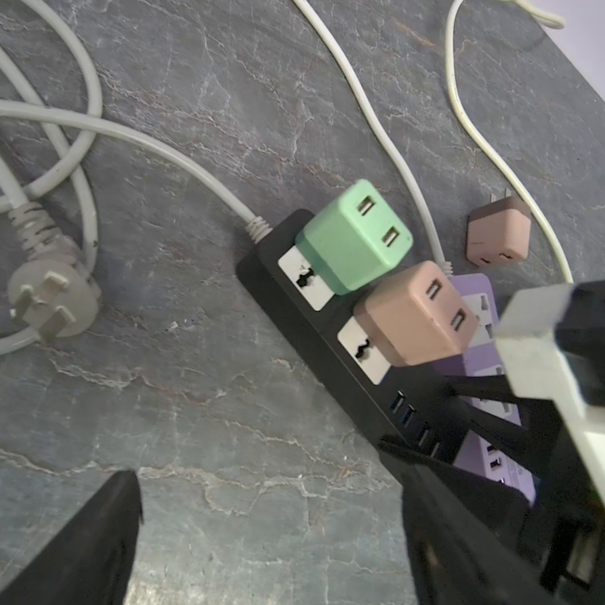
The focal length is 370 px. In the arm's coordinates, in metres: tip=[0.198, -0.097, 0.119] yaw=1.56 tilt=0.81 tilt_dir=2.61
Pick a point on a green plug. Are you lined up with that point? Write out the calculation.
Green plug: pixel (352, 237)
Spot straight below the gripper: (158, 430)
Gap right in the picture: about 0.065 m
Gap up in the picture: about 0.083 m
Picture right, in the arm's axes = (cos(yaw), sin(yaw)) = (cos(1.56), sin(1.56)) = (0.011, 1.000)
Picture up, in the arm's axes = (-sin(yaw), cos(yaw)) = (-1.000, 0.011)
Move = gap right * picture right + gap up * picture up = 0.065 * (0.011, 1.000) + 0.083 * (-1.000, 0.011) = (-0.082, 0.066) m
Goal = tip + move = (0.198, -0.097) + (-0.082, 0.066) = (0.116, -0.031) m
Distance to move = sqrt((-0.082)^2 + 0.066^2) = 0.105 m
Lined up (within 0.02 m)? 0.105 >= 0.02, so no
